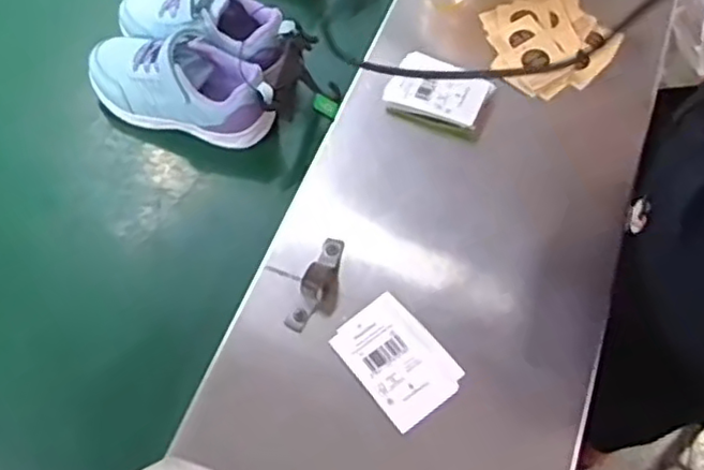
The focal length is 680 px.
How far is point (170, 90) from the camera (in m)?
0.58
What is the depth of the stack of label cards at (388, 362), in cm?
47.3
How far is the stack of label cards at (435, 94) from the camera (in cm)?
58.1
